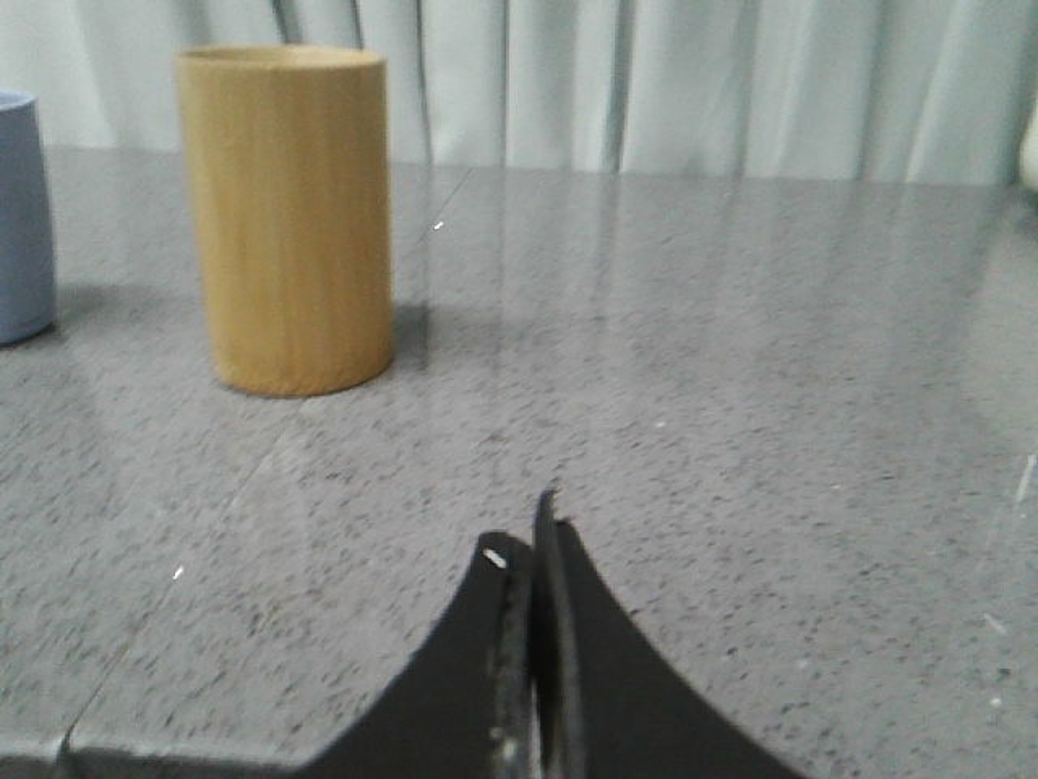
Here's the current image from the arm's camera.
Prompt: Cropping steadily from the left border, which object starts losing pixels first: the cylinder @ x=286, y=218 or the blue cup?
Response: The blue cup.

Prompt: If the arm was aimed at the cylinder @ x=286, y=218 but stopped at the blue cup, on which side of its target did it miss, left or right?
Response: Left.

